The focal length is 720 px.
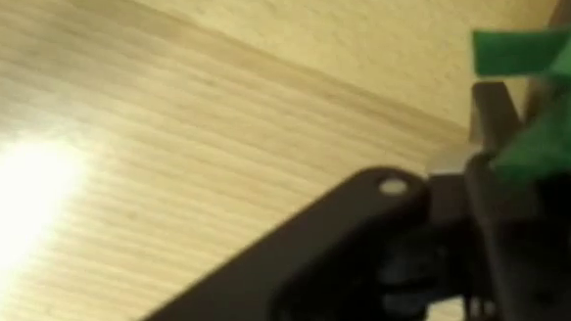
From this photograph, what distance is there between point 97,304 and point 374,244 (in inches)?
4.58

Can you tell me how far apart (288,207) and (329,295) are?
0.289ft

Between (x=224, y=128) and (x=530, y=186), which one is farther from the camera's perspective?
(x=224, y=128)

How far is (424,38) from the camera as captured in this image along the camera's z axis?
17.2 cm

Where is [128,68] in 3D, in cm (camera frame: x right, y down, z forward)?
(-3.6, -2.2, 18.0)

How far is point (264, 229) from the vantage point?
19.3 centimetres

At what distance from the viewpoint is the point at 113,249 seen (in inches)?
7.78

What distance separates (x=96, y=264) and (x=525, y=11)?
0.127 metres

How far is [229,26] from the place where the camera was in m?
0.175

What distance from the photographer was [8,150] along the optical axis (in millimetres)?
190

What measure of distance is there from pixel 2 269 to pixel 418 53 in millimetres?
119

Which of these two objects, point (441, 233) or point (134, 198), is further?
point (134, 198)

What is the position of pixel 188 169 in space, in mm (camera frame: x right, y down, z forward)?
(-24, 2, 189)

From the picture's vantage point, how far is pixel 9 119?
0.614ft

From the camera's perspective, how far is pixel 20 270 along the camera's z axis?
20.1cm

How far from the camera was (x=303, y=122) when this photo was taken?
0.182 m

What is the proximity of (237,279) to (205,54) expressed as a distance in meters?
0.091

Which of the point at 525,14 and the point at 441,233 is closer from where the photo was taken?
the point at 441,233

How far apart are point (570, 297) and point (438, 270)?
3.6cm

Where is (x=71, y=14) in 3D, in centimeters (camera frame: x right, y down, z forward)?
(-4.8, -3.4, 17.6)

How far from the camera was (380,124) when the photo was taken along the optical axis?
7.13 inches
